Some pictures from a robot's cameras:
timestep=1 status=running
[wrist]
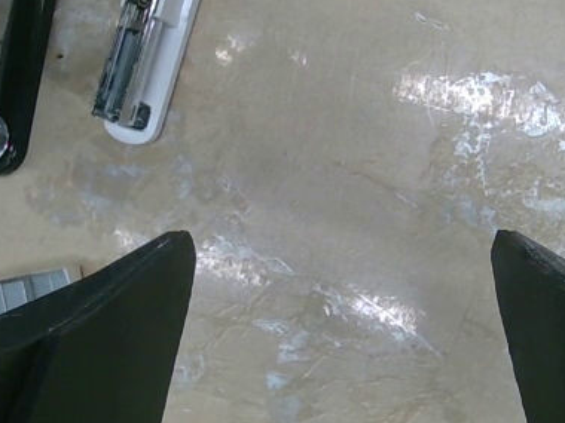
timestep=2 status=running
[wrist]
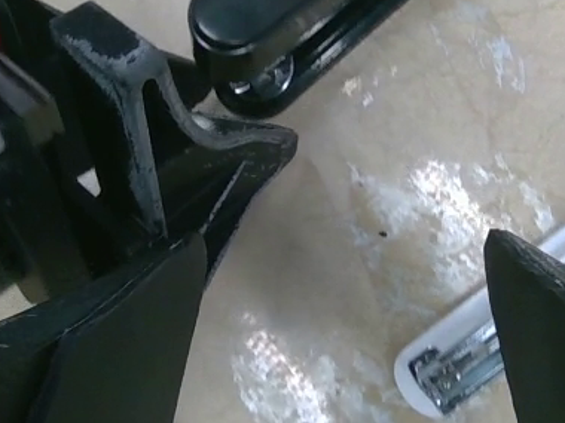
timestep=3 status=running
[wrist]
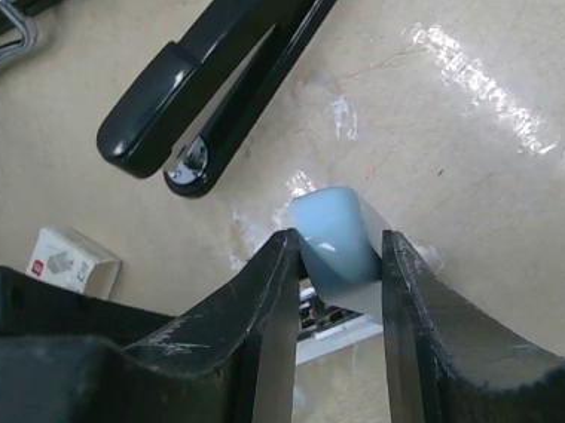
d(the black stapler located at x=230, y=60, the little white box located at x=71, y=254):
152 mm.
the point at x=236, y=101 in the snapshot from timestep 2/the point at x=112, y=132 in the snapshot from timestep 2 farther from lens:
The point at x=236, y=101 in the snapshot from timestep 2.
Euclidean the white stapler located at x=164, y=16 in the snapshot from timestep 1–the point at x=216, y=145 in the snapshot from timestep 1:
66 mm.
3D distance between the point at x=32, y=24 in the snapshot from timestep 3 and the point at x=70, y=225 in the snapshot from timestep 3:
137 mm.
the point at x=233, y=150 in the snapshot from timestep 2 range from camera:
175 mm.
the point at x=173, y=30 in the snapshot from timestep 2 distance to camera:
252 mm.
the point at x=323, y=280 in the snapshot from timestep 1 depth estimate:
287 mm.
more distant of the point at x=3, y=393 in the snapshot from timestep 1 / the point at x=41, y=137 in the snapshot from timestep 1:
The point at x=41, y=137 in the snapshot from timestep 1.
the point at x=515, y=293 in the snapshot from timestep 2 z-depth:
120 mm.
